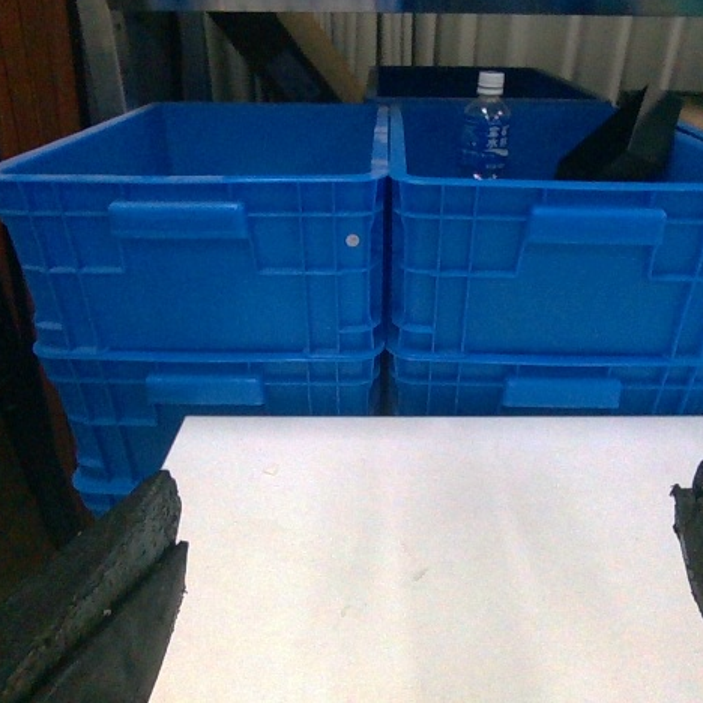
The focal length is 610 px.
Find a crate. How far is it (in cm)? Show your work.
Pixel: (185, 226)
Edges: (8, 228), (382, 228)
Size in pixels = 382 - 8 = 374 px
Physical size ≈ 29.5 cm
Depth = focal length · physical size / size in pixels = 610 · 29.5 / 374 = 48.1 cm
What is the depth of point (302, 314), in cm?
51.5
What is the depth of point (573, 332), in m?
0.531
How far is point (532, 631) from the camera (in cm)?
36.2
